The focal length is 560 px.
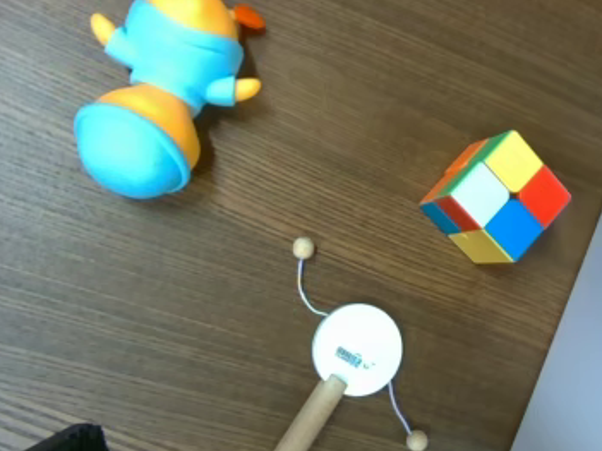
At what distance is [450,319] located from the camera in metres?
0.316

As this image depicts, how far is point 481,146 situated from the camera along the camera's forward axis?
30.1 cm

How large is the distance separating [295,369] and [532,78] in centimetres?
22.6

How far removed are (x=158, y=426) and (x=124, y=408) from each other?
0.019 metres

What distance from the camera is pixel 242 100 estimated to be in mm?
309

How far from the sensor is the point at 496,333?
0.319 metres

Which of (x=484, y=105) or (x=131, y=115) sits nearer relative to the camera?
(x=131, y=115)

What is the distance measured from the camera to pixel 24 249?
29.1 cm

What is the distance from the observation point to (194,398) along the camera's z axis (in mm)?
296

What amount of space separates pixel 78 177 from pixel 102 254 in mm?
40

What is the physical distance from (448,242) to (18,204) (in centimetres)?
22.6

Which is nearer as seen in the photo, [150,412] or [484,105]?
[150,412]

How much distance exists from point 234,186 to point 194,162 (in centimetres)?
3.3

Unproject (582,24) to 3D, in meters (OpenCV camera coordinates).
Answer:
(0.179, -0.129, 0.340)

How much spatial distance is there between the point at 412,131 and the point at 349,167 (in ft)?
0.144

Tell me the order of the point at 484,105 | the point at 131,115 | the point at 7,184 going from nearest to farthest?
the point at 131,115 → the point at 7,184 → the point at 484,105

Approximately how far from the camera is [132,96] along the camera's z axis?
0.259m

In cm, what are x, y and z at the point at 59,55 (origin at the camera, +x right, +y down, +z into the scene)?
(-11.9, -8.4, 29.9)

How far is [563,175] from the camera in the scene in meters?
0.331

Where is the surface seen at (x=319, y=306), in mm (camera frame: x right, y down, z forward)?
(11, 44, 307)

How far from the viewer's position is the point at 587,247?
0.330 m

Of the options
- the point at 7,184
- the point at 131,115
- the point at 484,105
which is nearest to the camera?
the point at 131,115

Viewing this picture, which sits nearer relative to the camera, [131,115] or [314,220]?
[131,115]
